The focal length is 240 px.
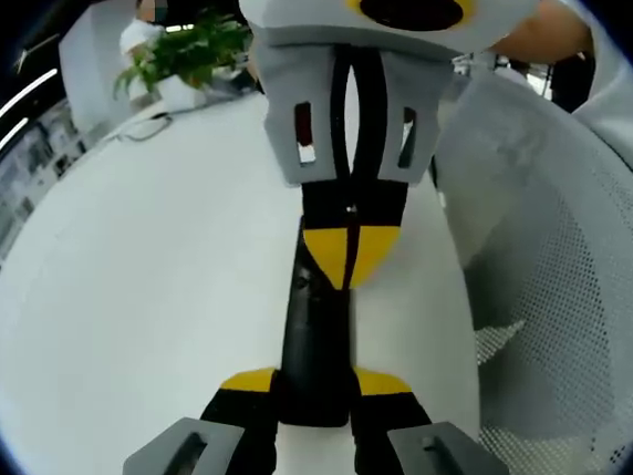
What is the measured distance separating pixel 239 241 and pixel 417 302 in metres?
0.146

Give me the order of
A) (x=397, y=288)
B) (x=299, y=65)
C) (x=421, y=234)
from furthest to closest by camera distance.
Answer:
(x=421, y=234)
(x=397, y=288)
(x=299, y=65)

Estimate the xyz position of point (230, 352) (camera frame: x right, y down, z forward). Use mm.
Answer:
(-54, 71, 127)

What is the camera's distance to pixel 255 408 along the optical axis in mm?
63

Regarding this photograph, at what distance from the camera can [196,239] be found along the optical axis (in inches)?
7.59

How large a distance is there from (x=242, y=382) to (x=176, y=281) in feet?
0.396

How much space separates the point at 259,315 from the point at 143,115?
1.091 metres

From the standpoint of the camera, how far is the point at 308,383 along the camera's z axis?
105 millimetres

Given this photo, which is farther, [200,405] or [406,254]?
[406,254]

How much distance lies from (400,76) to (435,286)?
0.457 ft

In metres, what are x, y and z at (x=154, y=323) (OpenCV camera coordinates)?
(-0.123, 0.063, 0.138)

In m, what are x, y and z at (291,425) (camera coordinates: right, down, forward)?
(-0.014, 0.102, 0.098)

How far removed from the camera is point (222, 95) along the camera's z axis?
1.789 ft

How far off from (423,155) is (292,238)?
123mm

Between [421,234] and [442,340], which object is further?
[421,234]

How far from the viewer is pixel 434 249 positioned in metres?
0.177

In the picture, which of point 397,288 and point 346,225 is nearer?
point 346,225

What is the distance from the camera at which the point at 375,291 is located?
154 millimetres

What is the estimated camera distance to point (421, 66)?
7.0cm

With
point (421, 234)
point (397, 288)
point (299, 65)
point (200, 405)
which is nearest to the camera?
point (299, 65)

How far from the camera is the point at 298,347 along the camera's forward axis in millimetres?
119

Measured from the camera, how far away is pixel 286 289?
158mm

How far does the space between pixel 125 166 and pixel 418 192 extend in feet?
1.699
